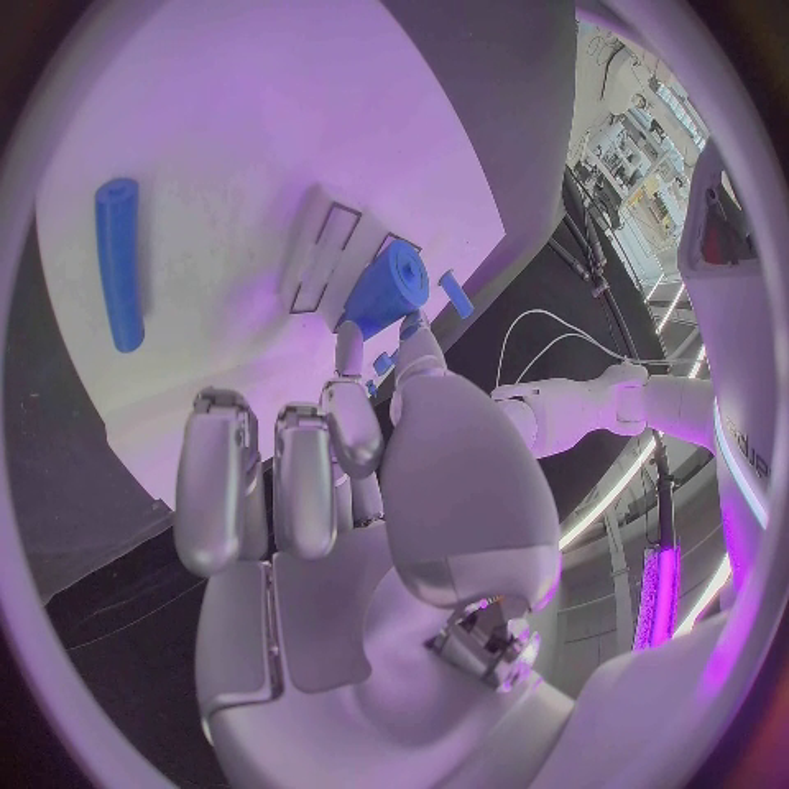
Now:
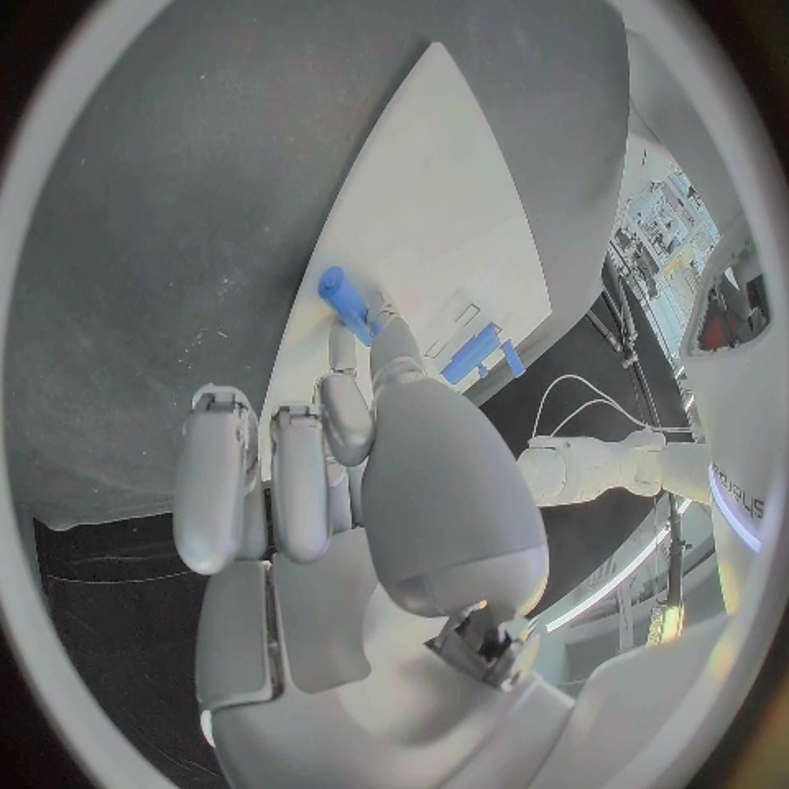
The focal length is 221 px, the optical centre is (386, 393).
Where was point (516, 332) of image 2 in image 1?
[463, 269]
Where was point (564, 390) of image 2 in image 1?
[529, 327]
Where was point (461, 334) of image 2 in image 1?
[341, 276]
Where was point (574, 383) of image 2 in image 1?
[540, 318]
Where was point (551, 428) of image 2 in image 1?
[516, 373]
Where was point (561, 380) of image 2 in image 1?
[524, 317]
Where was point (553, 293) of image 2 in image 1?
[501, 208]
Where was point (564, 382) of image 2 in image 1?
[528, 318]
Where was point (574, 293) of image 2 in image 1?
[530, 213]
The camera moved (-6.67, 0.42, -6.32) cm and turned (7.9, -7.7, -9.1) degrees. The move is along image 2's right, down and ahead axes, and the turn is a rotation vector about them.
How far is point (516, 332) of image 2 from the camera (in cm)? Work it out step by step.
Match in image 1: (463, 269)
Lens distortion: too large to triangulate
Estimated depth: about 29.6 cm
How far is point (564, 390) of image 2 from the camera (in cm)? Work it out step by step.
Match in image 1: (529, 327)
Lens distortion: too large to triangulate
Estimated depth: about 63.2 cm
